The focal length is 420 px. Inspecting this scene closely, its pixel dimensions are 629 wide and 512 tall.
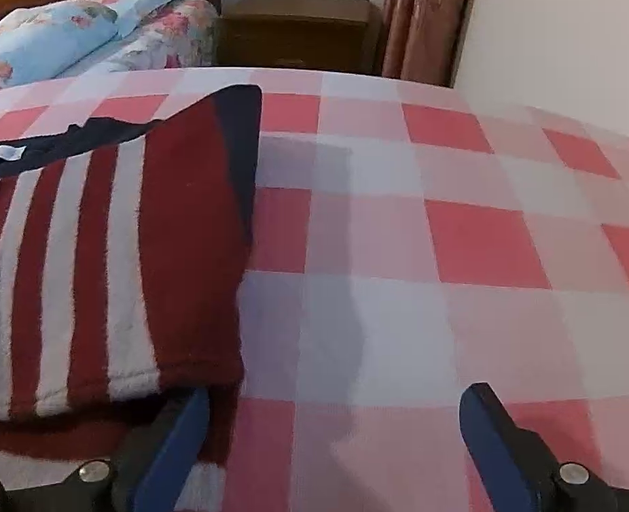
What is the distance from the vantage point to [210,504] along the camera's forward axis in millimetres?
111

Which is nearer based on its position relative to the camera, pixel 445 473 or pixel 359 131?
pixel 445 473

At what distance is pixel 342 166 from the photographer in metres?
0.231

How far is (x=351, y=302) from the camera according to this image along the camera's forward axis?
0.552ft

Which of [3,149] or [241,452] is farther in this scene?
[3,149]

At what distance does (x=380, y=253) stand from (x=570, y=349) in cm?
9.7

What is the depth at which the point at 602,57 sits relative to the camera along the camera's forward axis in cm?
35.9

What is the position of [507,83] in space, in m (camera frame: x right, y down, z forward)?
(0.360, -0.331, 0.688)

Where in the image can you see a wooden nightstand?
(301, 30)

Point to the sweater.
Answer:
(20, 278)

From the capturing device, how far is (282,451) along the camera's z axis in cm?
12.6

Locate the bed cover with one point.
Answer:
(508, 241)

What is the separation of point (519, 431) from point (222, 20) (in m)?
1.392

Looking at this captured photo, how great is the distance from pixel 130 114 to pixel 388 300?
0.228m

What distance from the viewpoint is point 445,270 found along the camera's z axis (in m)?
0.182

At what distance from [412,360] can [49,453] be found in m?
0.136

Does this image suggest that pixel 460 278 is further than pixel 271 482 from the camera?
Yes

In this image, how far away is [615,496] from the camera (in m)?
0.056

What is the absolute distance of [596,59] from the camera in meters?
0.373

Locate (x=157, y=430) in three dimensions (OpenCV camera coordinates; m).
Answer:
(-0.038, 0.041, 0.090)
